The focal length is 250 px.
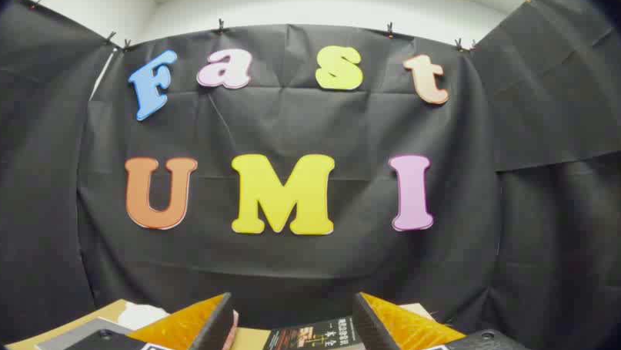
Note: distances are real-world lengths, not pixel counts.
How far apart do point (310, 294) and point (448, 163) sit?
763 millimetres

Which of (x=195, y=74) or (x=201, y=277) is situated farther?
(x=195, y=74)

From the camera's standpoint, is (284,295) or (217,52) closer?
(284,295)

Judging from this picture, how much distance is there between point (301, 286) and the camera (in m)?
0.771

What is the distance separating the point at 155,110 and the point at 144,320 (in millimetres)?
935

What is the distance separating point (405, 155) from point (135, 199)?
107.5 centimetres

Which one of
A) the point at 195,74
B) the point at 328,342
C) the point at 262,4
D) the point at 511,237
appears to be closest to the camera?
the point at 328,342

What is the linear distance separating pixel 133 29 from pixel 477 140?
2.162 m

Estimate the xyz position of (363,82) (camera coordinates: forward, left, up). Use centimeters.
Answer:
(94.1, -21.9, 43.5)

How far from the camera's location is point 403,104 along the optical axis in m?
0.918

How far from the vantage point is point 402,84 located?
94.4 centimetres

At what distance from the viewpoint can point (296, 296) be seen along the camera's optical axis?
76.5cm

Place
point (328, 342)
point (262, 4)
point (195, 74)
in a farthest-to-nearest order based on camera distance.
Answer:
point (262, 4), point (195, 74), point (328, 342)

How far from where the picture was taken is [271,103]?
909mm

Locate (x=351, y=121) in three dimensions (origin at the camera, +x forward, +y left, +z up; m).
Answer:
(0.906, -0.153, 0.231)

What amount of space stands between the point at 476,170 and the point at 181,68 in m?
1.396

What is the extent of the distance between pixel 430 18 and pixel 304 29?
80.6 cm

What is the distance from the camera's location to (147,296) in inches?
28.65

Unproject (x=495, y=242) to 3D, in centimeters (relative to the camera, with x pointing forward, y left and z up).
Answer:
(79.2, -79.1, -31.4)

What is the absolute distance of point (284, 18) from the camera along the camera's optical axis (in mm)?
1020

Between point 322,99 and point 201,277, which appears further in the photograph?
point 322,99

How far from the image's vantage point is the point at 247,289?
0.762 meters

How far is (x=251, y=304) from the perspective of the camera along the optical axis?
2.463 feet
